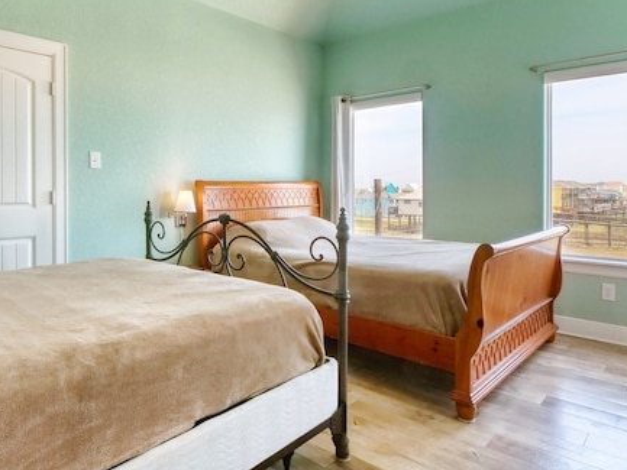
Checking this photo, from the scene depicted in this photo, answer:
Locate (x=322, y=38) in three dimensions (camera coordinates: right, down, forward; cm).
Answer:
(9, -225, 497)

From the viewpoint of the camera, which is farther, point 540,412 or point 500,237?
point 500,237

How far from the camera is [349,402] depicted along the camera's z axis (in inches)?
103

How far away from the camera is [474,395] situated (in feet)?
8.00

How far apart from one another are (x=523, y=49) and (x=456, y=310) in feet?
8.70

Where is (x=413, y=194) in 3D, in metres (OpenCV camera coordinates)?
(1.00, -0.43, 4.67)

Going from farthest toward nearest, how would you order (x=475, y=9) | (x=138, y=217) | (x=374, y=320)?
(x=475, y=9)
(x=138, y=217)
(x=374, y=320)

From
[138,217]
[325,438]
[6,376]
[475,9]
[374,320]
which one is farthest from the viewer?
[475,9]

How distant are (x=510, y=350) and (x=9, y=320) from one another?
271 cm

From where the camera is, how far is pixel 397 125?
475cm

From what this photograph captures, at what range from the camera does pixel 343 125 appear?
4947 millimetres

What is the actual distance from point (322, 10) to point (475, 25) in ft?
5.00

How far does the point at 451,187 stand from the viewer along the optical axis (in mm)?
4361

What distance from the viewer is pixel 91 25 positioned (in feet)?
9.83

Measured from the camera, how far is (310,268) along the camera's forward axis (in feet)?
9.85

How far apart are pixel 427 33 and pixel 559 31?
3.70 feet

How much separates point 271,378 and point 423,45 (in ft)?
12.7

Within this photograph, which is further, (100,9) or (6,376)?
(100,9)

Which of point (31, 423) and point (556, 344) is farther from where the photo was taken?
point (556, 344)

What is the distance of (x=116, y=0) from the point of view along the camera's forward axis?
311cm

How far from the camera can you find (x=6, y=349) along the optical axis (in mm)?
1058

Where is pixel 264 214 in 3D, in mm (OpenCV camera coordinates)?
(-487, -205, 4341)

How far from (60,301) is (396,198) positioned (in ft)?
12.3
